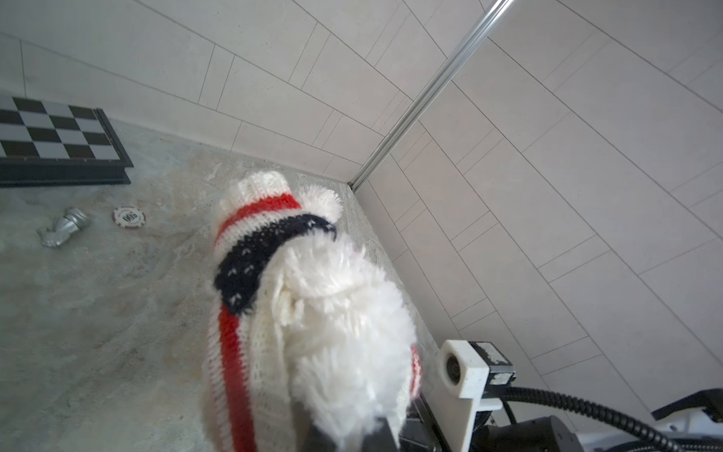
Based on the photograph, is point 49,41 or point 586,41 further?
point 586,41

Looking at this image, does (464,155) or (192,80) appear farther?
(464,155)

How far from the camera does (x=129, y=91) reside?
475 millimetres

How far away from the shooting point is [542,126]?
2.159 ft

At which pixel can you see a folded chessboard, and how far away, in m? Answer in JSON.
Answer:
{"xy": [52, 135], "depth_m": 0.348}

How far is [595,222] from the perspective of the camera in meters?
0.585

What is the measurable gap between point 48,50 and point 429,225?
85.8cm

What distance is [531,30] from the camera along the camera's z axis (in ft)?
2.246

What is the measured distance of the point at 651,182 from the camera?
1.772ft

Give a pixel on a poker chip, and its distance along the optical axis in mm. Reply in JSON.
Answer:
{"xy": [129, 216], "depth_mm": 381}

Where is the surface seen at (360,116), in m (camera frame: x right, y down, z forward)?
(-0.007, -0.302, 0.789)

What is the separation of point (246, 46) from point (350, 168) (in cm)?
48.3

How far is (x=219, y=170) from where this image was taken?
0.570 metres

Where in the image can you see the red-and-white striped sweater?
(231, 347)

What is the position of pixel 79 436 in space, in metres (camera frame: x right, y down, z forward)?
(-0.278, 0.193, 0.226)

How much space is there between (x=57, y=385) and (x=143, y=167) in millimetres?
340

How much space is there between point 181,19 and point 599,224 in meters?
0.889

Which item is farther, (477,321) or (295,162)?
(295,162)

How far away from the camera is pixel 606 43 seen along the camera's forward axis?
59.8 centimetres

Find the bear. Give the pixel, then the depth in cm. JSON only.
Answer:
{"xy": [338, 316], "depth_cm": 7.3}

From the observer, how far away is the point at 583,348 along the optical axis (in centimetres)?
57.8
